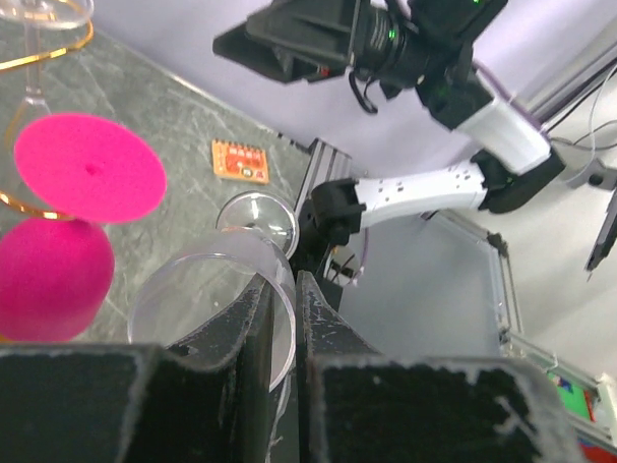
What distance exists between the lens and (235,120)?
2.604ft

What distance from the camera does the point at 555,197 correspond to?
1.014m

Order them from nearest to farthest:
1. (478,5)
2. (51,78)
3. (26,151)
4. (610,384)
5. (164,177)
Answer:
1. (26,151)
2. (164,177)
3. (478,5)
4. (51,78)
5. (610,384)

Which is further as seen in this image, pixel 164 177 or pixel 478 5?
pixel 478 5

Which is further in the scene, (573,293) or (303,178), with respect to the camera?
(573,293)

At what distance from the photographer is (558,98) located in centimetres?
68.8

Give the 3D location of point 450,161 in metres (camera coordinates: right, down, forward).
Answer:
(0.309, -0.153, 0.865)

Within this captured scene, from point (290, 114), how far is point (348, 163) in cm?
16.7

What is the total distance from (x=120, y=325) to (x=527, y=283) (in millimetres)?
1215

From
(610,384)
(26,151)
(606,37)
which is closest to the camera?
(26,151)

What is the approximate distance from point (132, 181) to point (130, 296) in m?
0.335

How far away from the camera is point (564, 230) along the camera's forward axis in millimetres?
1093

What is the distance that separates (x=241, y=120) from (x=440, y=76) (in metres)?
0.493

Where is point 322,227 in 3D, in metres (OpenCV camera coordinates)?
(0.021, -0.006, 0.597)

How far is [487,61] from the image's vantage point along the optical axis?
0.734 metres

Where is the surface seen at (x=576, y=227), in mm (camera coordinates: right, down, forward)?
(732, -11, 1083)

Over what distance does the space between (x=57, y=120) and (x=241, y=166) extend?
0.513 meters

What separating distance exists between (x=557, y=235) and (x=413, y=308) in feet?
2.066

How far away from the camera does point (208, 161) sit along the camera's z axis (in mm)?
702

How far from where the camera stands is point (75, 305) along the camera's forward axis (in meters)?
0.270

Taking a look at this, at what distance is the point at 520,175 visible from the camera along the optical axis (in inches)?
22.18

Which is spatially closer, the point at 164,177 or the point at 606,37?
the point at 164,177

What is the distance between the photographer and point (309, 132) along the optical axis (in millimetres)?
877
